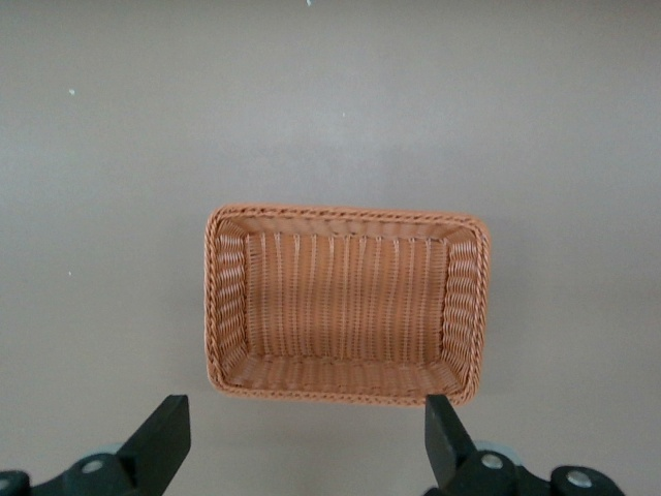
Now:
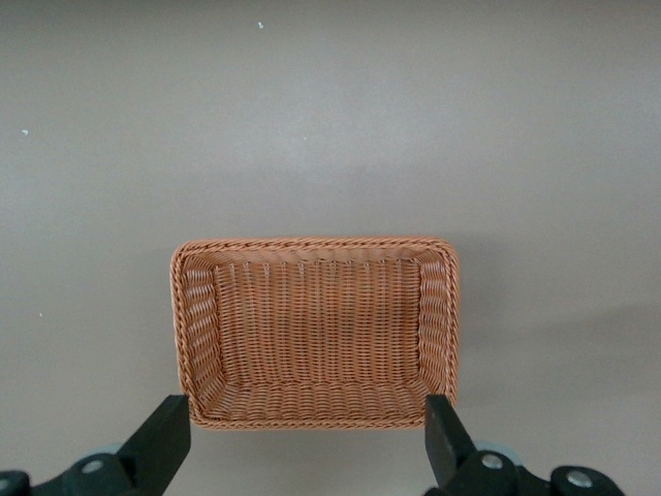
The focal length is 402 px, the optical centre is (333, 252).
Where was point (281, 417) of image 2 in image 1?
[302, 389]
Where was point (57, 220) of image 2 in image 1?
[94, 180]
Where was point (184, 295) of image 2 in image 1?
[216, 258]
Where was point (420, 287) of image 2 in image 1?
[448, 268]
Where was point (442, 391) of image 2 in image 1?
[466, 371]
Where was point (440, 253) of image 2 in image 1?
[473, 232]
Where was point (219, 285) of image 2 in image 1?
[249, 254]
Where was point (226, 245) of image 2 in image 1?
[262, 210]
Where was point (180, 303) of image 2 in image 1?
[212, 265]
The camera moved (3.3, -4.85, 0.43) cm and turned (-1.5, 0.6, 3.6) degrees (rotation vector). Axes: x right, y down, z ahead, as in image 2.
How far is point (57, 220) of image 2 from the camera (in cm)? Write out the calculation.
Match in image 1: (94, 180)
Lens distortion: small
With the camera's turn undone = (94, 180) rotated by (1.5, -0.6, -3.6) degrees = (83, 184)
Parallax in y = 184 - 220 = -36 px
Pixels from centre = 184 - 252 = -68 px
Depth = (focal length · move down - pixels from centre · move ahead) / parallax = (402 · (-4.85) - (-68) · 0.43) / (-36) = (-1949.7 - (-29.24)) / (-36) = -1920.46 / (-36) = 53.3 cm
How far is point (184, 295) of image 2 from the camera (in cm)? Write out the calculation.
Match in image 1: (216, 258)
Lens distortion: small
With the camera's turn undone = (216, 258) rotated by (1.5, -0.6, -3.6) degrees = (212, 255)
Parallax in y = 255 - 295 = -40 px
Pixels from centre = 255 - 252 = 3 px
Depth = (focal length · move down - pixels from centre · move ahead) / parallax = (402 · (-4.85) - 3 · 0.43) / (-40) = (-1949.7 - 1.29) / (-40) = -1950.99 / (-40) = 48.8 cm
